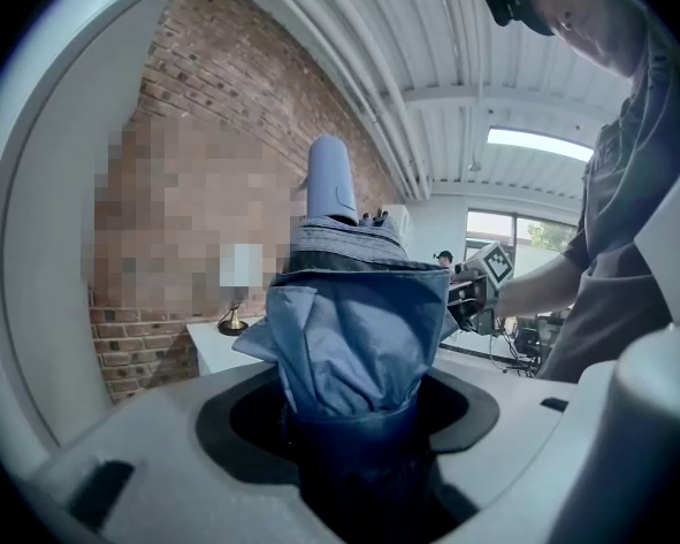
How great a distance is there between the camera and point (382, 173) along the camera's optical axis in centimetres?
202.0

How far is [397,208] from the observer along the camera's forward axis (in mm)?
1903

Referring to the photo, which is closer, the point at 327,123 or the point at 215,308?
the point at 215,308

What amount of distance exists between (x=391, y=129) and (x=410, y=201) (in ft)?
5.990

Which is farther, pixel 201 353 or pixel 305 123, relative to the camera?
pixel 305 123

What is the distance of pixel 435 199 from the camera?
2795mm

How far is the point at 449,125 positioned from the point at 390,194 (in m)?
1.201

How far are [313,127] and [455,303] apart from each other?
1.302 m

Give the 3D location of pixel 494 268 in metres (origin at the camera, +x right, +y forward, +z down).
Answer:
(0.256, 0.232, -0.006)

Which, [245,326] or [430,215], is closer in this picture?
[245,326]

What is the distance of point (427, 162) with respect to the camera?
2284 millimetres

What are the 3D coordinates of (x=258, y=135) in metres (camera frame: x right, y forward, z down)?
(-0.410, 0.691, -0.681)

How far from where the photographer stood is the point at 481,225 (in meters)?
2.526

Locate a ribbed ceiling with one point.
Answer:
(432,46)

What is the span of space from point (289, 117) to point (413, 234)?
2.414 meters

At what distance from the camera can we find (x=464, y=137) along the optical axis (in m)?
1.533

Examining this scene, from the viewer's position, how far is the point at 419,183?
239.7 centimetres

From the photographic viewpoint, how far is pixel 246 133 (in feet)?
2.111
